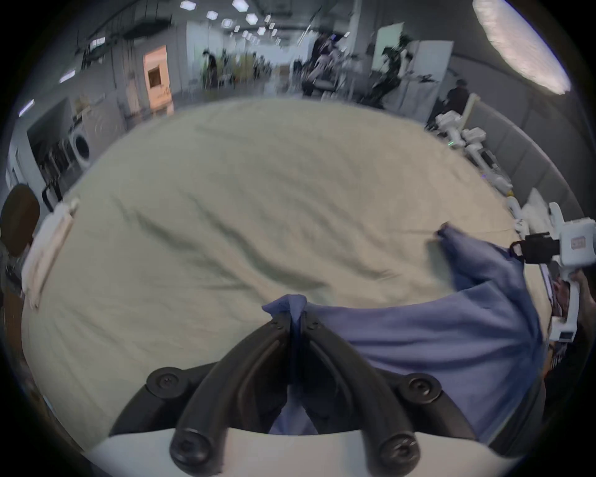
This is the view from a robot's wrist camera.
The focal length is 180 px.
Point [419, 357] sits 9.9 cm from the camera.
In this image, the depth of point [378, 189] is roughly 22.6 cm.
The estimated depth of point [368, 157] from the camera is 28.2 cm.
Seen from the camera, point [180, 222] lies at a depth of 16.5 cm.
